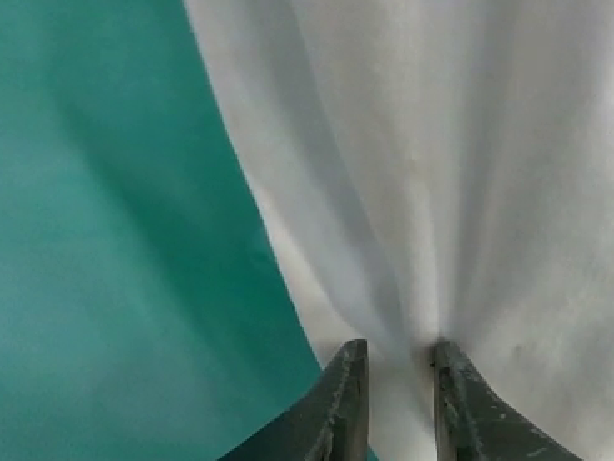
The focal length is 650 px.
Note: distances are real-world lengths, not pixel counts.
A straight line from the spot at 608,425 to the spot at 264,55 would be 11 cm long.
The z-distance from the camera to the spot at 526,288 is 14 cm.
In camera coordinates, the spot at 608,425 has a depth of 14 cm.
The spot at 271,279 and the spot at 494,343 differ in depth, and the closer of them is the spot at 494,343.
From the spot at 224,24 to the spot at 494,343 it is 9 cm.
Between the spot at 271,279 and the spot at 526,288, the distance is 7 cm.
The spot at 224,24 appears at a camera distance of 14 cm.
